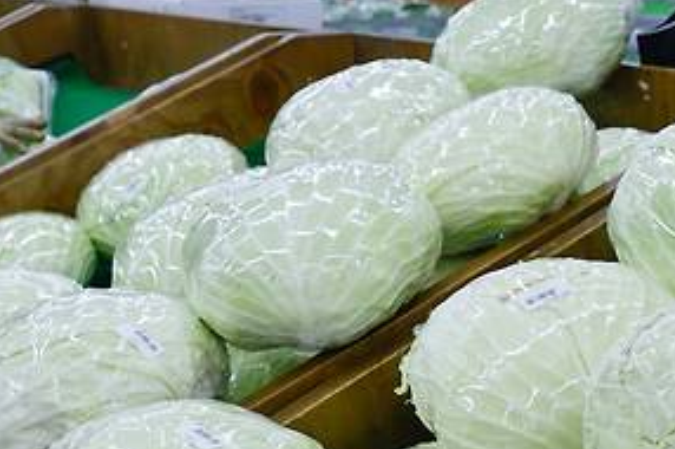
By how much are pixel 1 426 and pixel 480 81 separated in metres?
1.01

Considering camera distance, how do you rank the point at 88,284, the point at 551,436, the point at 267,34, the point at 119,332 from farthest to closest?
the point at 267,34
the point at 88,284
the point at 119,332
the point at 551,436

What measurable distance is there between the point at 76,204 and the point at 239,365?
3.10 feet

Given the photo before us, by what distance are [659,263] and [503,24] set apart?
81 cm

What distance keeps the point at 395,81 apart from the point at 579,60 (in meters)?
0.29

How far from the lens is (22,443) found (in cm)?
153

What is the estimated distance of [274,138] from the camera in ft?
7.03

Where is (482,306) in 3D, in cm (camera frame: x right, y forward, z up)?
(15, 138, -9)

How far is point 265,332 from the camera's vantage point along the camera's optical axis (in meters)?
1.58

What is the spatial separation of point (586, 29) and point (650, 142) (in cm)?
62

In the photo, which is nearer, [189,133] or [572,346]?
[572,346]

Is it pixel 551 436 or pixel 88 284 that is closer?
pixel 551 436

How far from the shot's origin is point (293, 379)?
1.59 meters

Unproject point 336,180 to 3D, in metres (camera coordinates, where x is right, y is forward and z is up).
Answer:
(0.00, 1.62, 0.05)

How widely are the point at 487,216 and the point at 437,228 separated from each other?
10cm

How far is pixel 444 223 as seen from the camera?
1.75m

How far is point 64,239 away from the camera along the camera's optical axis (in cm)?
231

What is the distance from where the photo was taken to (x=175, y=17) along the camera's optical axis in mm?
3356

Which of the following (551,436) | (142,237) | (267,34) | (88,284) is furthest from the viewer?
(267,34)

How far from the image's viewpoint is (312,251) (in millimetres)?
1531

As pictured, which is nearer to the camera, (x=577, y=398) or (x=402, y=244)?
(x=577, y=398)

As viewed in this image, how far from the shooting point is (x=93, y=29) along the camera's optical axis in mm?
3799

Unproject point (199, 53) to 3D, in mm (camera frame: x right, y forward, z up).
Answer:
(-351, 3288, 432)
